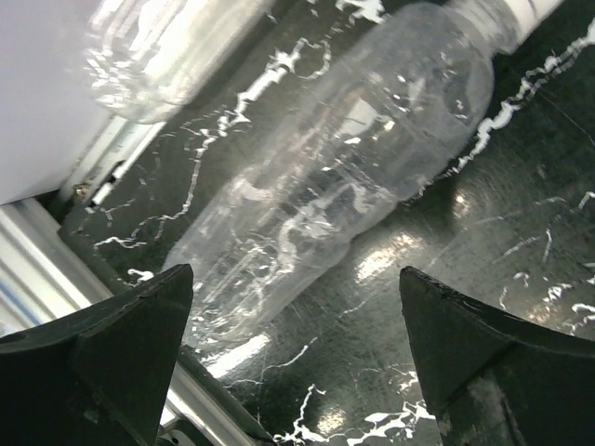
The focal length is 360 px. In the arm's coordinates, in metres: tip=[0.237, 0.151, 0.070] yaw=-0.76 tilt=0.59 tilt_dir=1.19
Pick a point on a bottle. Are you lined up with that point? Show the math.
Bottle: pixel (331, 144)
Going straight down, the gripper lands at: (321, 227)
Offset right in the image ≈ 0.004 m
Offset up in the image ≈ 0.047 m
Image right, in the arm's axes = (cos(yaw), sin(yaw)) = (cos(-0.76), sin(-0.76)) = (0.725, -0.689)
Image up, in the arm's axes = (-sin(yaw), cos(yaw)) = (0.689, 0.725)
Move = offset right · image right + offset up · image up = 0.004 · (0.725, -0.689) + 0.047 · (0.689, 0.725) = (0.035, 0.031) m
New position = tip + move = (0.237, 0.151) + (0.035, 0.031) = (0.272, 0.182) m
Length of the move = √(0.035² + 0.031²) = 0.047 m
Lined up (within 0.02 m)? 0.047 ≥ 0.02, so no
